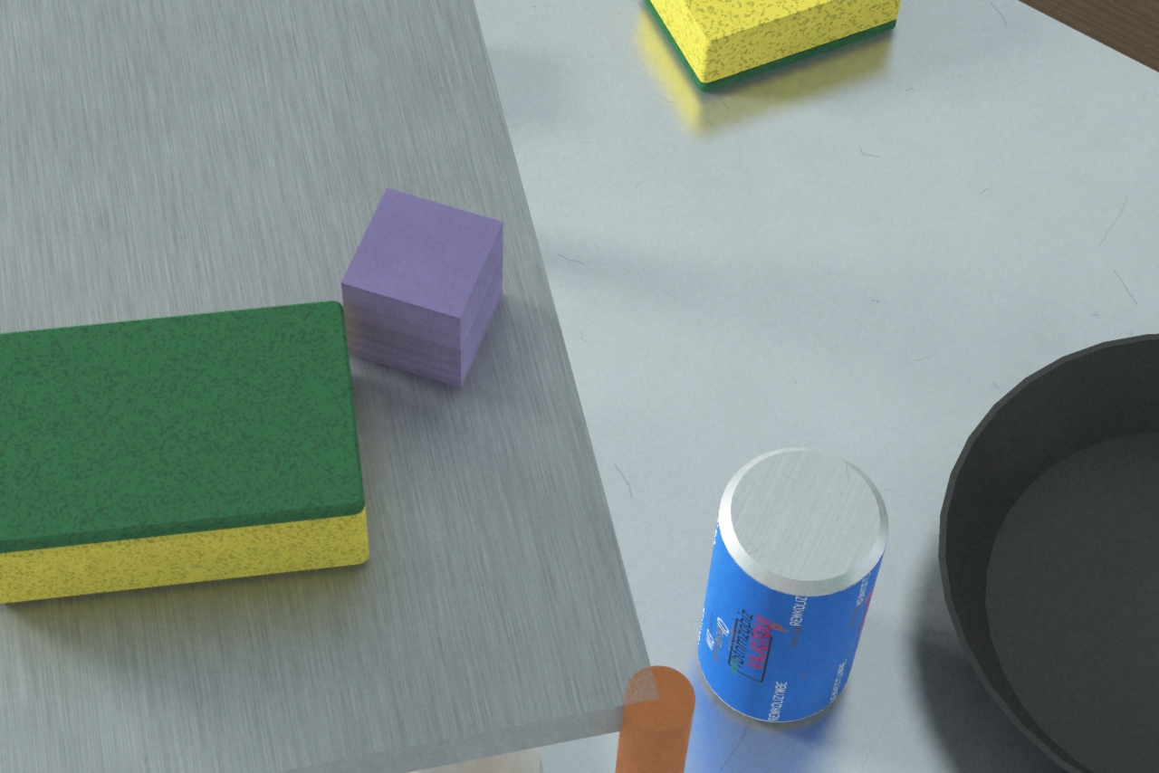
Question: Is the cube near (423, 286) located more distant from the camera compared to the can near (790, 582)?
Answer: No

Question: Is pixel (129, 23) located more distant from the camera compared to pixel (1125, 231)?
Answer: No

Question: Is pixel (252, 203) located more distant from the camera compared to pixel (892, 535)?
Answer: No

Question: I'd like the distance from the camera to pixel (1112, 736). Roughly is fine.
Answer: 102 cm

